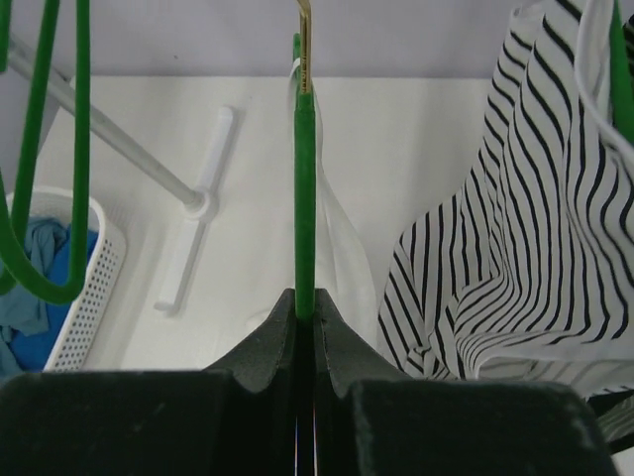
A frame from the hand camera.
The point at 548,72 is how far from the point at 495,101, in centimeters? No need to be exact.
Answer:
12 cm
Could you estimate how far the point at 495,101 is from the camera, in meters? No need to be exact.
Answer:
0.40 m
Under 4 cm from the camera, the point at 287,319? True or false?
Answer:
False
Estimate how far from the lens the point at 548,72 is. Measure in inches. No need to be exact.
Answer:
11 in
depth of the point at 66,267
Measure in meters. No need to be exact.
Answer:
0.62 m
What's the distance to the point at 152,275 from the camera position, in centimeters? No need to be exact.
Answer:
63 cm
